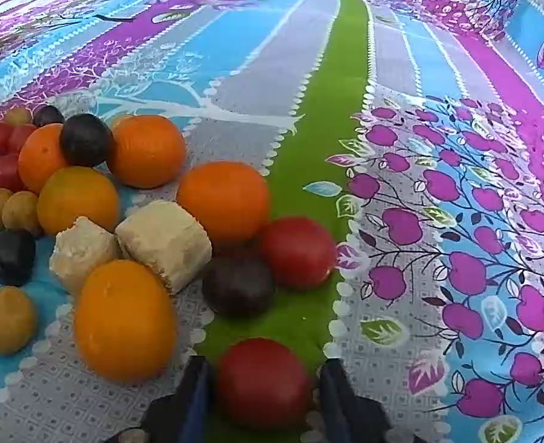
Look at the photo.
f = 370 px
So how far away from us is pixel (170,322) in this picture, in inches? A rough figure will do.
The z-distance from the camera to pixel (170,322) is 4 inches.
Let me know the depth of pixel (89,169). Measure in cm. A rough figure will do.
From the lens, pixel (89,169) is about 15 centimeters away.
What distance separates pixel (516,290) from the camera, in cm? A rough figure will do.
The depth of pixel (516,290) is 15 centimeters.
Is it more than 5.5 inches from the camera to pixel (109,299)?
No
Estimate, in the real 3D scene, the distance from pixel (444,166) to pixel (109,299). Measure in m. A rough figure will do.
In the real scene, pixel (444,166) and pixel (109,299) are separated by 0.20 meters, point to point.
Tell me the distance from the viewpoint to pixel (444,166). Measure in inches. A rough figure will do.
In camera coordinates, pixel (444,166) has a depth of 8 inches.
